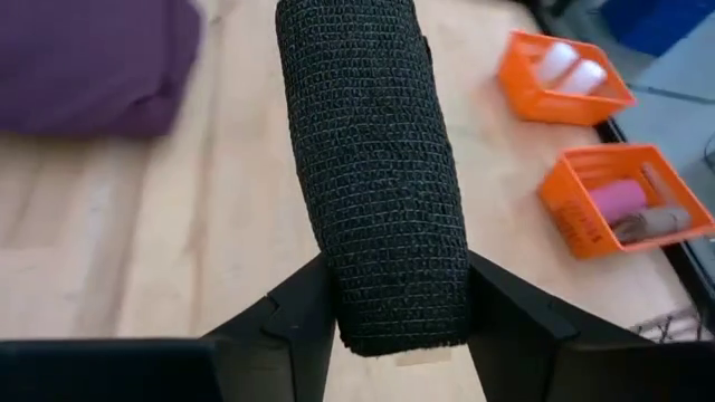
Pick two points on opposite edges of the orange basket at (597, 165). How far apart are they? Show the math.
Actual size: about 15.4 cm
Edges: (548, 208), (687, 187)
Size in pixels = sqrt((687 - 548)^2 + (208 - 187)^2) = 141 px
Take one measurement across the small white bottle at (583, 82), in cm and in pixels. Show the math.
Actual size: about 3.6 cm
Edges: (572, 72), (593, 91)
Size in pixels = sqrt((593 - 572)^2 + (91 - 72)^2) = 28 px
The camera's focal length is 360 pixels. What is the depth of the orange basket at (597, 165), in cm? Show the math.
Depth = focal length * actual size / size in pixels = 360 * 15.4 / 141 = 39.3 cm
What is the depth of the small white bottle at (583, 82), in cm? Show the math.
Depth = focal length * actual size / size in pixels = 360 * 3.6 / 28 = 46.3 cm
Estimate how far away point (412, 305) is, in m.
0.083
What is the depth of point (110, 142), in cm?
28.8
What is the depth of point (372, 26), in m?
0.097
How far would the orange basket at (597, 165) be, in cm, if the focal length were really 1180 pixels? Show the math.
Depth = focal length * actual size / size in pixels = 1180 * 15.4 / 141 = 128.9 cm
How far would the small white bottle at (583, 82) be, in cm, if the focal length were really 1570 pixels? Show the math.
Depth = focal length * actual size / size in pixels = 1570 * 3.6 / 28 = 201.9 cm
